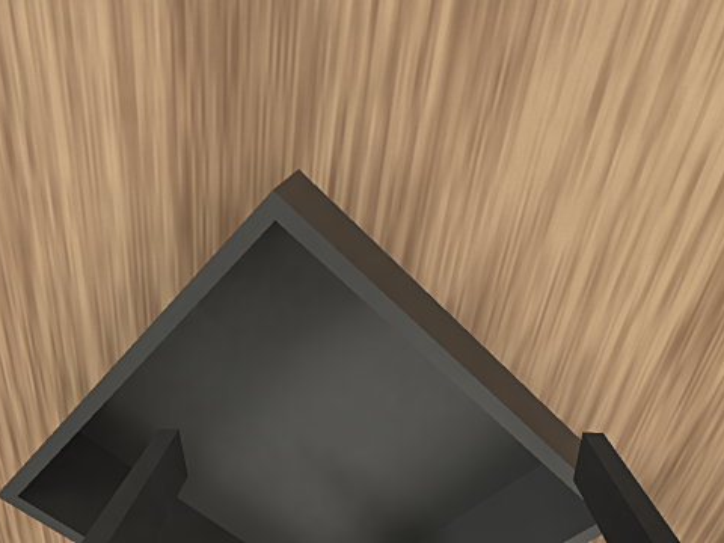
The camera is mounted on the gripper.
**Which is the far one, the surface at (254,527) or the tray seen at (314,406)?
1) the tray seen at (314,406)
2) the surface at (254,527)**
2

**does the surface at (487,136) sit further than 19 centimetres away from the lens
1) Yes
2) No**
2

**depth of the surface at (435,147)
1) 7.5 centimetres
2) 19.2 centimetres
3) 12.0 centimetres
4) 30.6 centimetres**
3

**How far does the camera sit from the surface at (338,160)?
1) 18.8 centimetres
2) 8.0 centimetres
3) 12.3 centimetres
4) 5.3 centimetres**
3

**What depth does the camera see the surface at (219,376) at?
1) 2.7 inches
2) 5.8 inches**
2

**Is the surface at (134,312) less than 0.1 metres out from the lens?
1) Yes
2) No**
2

